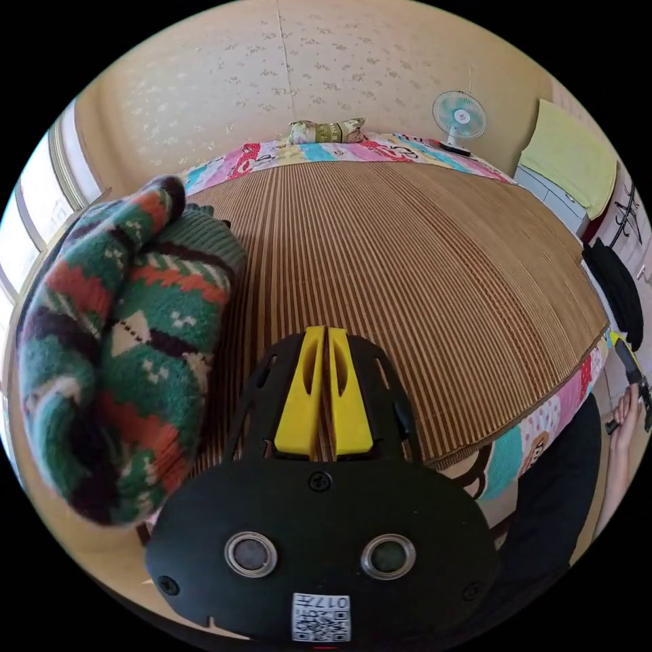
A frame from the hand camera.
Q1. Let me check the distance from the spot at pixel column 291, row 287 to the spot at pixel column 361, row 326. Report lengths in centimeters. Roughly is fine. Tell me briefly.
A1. Straight line: 10 cm.

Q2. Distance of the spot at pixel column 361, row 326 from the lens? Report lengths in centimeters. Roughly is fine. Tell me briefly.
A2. Depth: 21 cm.

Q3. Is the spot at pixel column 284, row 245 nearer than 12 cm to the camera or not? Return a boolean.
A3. false

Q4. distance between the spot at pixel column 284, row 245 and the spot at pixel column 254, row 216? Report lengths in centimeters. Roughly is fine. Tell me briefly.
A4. Close to 16 cm.

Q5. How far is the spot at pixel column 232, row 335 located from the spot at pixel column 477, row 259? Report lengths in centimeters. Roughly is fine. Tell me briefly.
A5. About 39 cm.

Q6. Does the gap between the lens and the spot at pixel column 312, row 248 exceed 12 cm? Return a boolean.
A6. true

